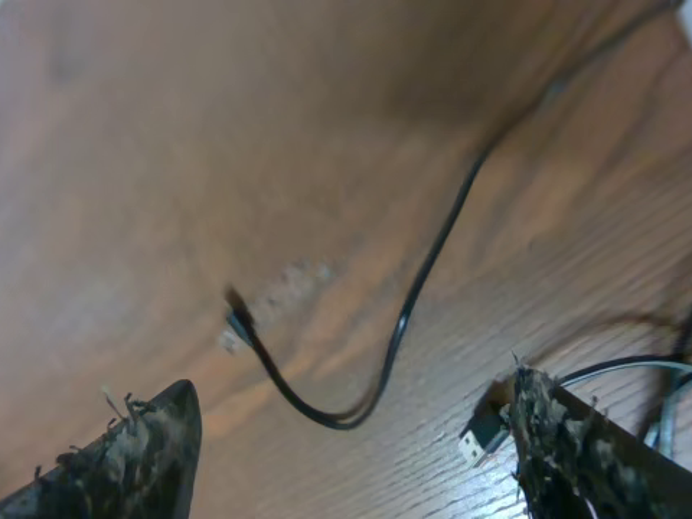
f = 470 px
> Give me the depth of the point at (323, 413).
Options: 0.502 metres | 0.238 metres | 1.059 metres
0.238 metres
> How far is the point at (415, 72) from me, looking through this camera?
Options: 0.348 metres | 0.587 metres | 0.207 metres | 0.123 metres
0.207 metres
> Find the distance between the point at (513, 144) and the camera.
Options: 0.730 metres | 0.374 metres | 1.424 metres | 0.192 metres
0.192 metres
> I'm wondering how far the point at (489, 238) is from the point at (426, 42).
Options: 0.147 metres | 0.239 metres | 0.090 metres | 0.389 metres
0.090 metres
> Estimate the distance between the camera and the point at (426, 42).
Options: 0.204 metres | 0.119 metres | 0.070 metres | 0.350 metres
0.204 metres
